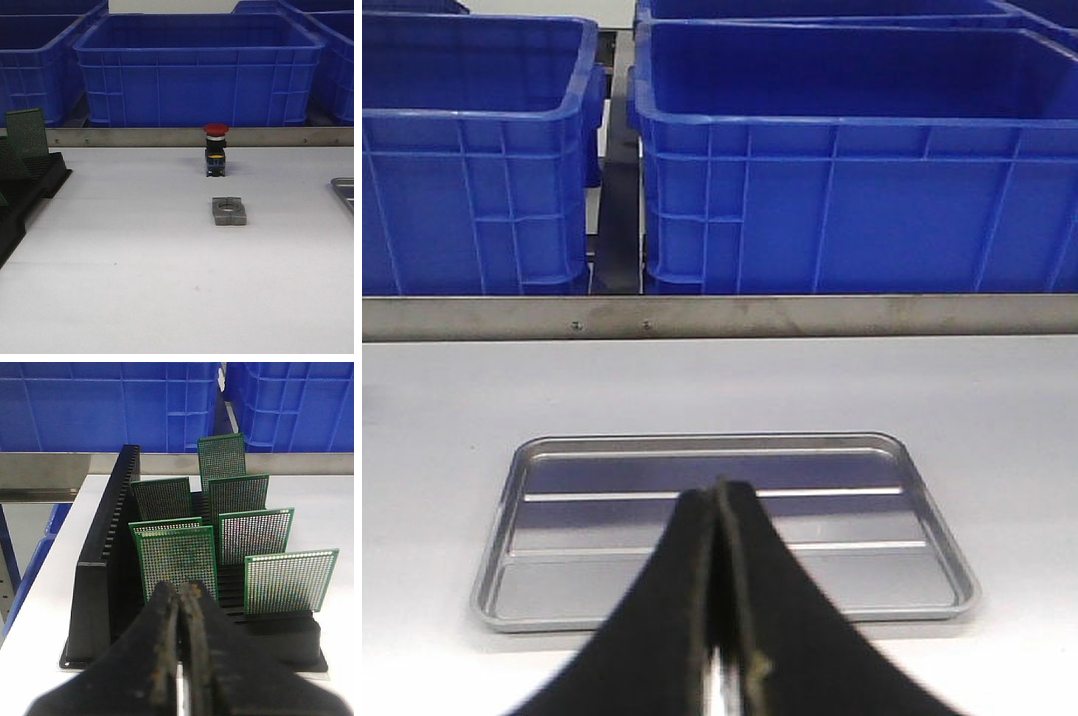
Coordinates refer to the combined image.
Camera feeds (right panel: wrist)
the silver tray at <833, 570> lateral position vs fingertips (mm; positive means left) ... -61
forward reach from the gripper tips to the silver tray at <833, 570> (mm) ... 207
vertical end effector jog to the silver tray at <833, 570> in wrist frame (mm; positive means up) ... -165
